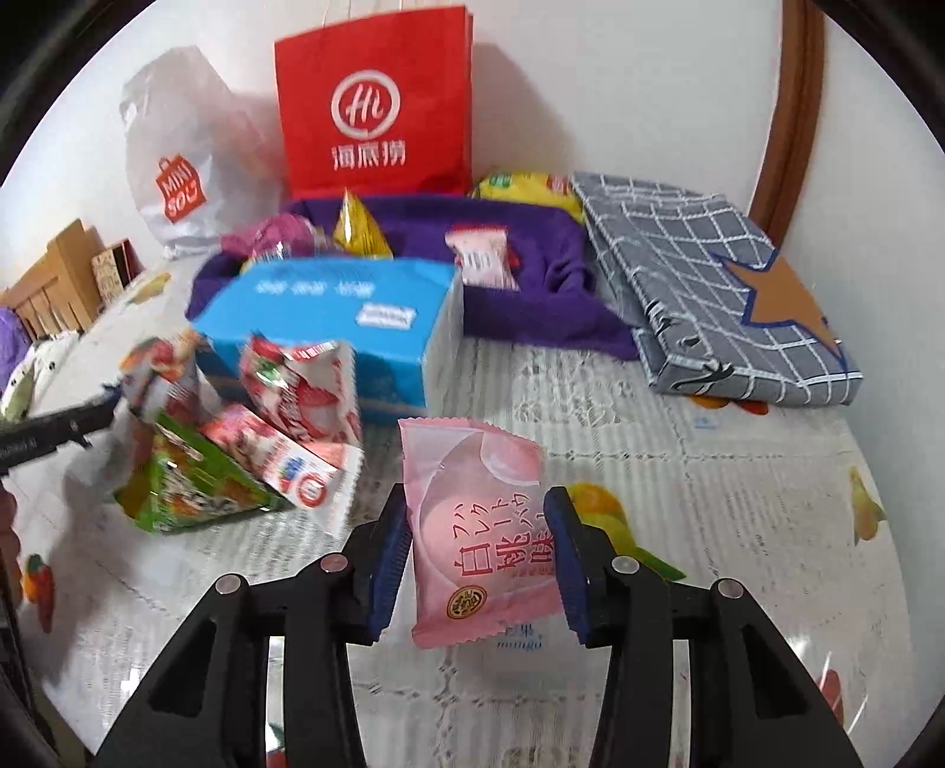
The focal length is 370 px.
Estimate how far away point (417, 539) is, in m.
0.093
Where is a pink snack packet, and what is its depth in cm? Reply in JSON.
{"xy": [484, 545], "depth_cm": 9.0}
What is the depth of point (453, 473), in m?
0.100
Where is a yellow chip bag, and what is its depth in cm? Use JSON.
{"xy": [359, 233], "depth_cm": 29.3}
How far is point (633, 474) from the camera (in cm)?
17.5
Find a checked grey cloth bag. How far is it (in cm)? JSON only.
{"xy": [723, 318], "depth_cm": 24.1}
